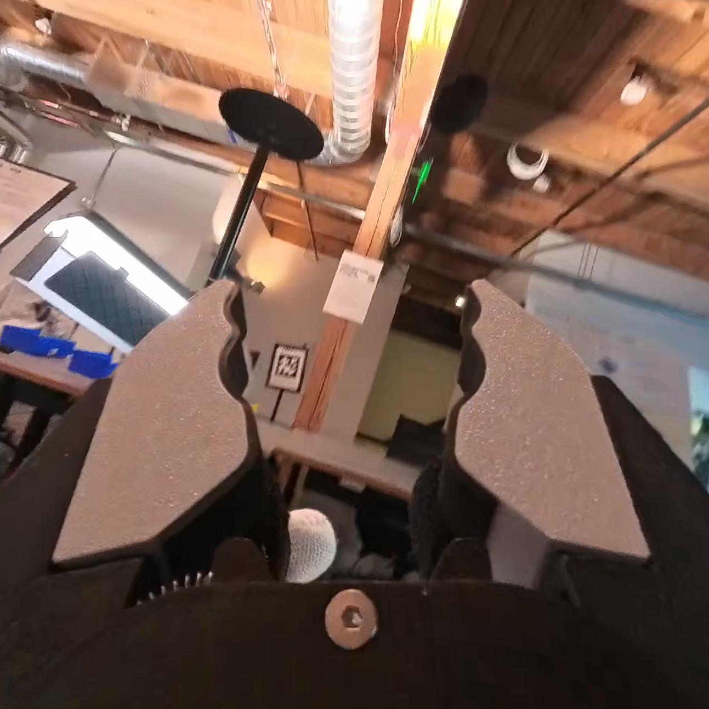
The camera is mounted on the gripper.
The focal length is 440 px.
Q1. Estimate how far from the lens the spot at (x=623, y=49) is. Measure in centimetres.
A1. The spot at (x=623, y=49) sits about 245.6 centimetres away.

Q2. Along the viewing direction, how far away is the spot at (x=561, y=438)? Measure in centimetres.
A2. Around 7.7 centimetres.

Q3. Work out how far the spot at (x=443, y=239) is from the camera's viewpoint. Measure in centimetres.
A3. Around 470.0 centimetres.

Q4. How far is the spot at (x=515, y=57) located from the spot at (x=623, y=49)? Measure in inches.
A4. roughly 24.8 inches

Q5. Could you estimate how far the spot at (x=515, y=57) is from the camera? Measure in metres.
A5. It's about 2.754 metres away.

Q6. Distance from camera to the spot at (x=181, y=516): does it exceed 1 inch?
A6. Yes

